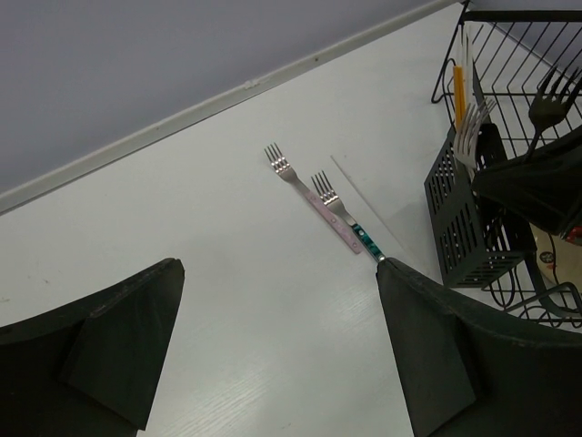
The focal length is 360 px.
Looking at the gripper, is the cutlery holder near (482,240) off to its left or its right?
right
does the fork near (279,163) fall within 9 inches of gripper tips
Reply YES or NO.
NO
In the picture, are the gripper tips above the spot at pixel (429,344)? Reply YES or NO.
YES
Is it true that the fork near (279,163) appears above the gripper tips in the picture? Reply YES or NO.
YES
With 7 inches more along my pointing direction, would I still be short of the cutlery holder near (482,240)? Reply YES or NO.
NO
